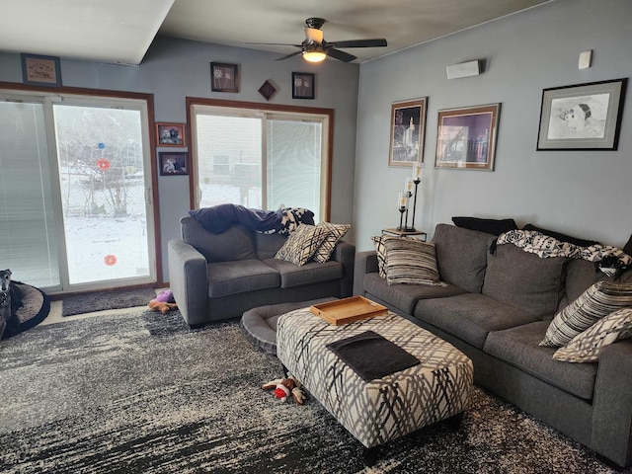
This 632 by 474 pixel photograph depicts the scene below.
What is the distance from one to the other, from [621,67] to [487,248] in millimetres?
1500

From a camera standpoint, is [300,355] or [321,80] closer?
[300,355]

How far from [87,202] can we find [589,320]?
437 cm

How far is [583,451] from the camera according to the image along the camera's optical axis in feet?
6.89

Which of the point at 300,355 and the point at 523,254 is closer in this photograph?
the point at 300,355

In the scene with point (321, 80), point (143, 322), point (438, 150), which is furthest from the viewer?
point (321, 80)

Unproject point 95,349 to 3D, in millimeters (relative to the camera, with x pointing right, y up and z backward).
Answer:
(-1644, -835, -3076)

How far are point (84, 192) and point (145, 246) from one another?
818mm

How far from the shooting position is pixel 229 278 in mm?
3529

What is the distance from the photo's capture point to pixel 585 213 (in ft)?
9.91

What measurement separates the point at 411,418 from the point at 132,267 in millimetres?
3610

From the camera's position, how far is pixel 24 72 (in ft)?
12.2

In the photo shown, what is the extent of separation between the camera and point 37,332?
335 centimetres

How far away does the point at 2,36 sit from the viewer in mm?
3096

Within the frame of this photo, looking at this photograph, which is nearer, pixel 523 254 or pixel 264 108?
pixel 523 254

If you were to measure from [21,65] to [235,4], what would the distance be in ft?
6.79

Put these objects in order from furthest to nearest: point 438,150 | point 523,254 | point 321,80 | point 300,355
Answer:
point 321,80 > point 438,150 > point 523,254 > point 300,355

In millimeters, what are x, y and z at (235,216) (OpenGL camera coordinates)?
(-816, 205, -4188)

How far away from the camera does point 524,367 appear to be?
2.31 m

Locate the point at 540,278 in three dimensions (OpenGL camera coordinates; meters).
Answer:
(1.56, -0.29, -2.86)

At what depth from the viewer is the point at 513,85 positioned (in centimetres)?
348

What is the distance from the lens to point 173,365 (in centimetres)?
286

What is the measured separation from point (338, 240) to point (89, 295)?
262 centimetres
